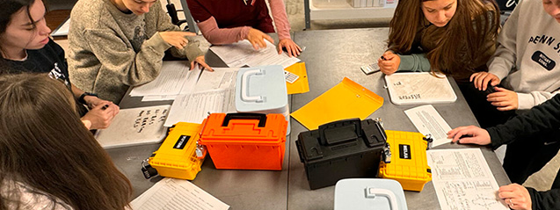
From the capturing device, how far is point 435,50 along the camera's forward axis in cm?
133

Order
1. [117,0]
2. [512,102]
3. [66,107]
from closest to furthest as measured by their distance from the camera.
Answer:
[66,107] → [512,102] → [117,0]

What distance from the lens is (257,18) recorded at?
2.01 metres

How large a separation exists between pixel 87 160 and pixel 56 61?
82cm

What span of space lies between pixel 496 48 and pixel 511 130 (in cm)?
54

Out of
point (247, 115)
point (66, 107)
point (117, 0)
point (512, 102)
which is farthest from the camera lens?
point (117, 0)

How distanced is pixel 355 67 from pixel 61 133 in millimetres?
1081

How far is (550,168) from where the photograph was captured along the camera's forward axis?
1.68 meters

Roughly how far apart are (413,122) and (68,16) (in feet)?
10.7

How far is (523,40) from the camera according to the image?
124 centimetres

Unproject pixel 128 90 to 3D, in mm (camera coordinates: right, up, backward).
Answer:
(-603, 65, -1446)

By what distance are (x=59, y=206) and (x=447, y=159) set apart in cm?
98

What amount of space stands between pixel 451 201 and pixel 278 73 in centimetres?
66

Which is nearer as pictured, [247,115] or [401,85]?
[247,115]

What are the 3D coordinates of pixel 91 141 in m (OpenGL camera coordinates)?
(-0.40, -0.08, -0.79)

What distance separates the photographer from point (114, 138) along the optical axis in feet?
3.92

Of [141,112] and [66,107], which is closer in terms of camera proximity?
[66,107]

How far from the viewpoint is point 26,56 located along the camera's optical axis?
1246 millimetres

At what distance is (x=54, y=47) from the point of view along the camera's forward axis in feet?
4.67

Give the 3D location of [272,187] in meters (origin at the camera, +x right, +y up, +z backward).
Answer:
(-0.02, -0.24, -0.99)

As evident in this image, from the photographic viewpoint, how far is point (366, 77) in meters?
1.38

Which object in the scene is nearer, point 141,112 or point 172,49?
point 141,112

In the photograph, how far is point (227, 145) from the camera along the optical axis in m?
0.95
